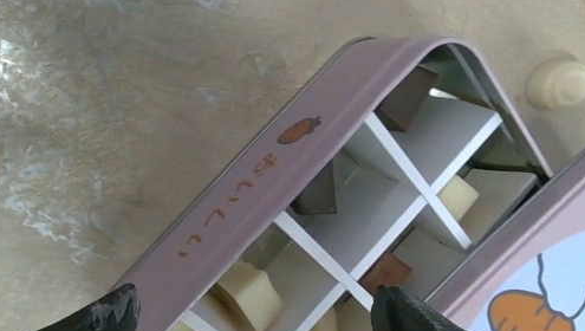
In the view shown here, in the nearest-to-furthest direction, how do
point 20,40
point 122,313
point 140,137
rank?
point 122,313
point 20,40
point 140,137

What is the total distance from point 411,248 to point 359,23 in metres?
0.100

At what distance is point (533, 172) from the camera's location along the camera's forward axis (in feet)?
0.696

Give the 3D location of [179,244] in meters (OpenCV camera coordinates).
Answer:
(-0.043, 0.030, 0.191)

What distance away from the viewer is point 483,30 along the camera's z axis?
0.831ft

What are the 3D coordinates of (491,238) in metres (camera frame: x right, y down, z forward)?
(0.079, 0.029, 0.201)

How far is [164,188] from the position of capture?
0.206 metres

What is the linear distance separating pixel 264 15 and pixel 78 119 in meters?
0.082

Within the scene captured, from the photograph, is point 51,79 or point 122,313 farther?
point 51,79

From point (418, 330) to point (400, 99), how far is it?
0.351 feet

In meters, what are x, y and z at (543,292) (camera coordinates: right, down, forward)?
(0.100, 0.051, 0.198)

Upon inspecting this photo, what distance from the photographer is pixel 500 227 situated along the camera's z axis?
0.202 metres

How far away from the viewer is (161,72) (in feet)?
0.648

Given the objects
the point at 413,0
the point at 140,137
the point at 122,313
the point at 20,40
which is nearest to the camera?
the point at 122,313

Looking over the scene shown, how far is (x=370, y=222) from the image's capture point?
19.5 centimetres

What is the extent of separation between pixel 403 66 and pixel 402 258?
85 millimetres

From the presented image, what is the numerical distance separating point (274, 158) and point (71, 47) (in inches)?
3.23

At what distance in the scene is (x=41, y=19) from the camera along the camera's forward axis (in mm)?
179

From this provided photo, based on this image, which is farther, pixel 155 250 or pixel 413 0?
pixel 413 0

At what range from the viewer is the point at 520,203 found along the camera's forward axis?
213 mm

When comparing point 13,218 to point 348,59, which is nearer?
point 13,218

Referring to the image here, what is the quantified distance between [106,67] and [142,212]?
0.186 ft

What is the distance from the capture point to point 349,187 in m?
0.211
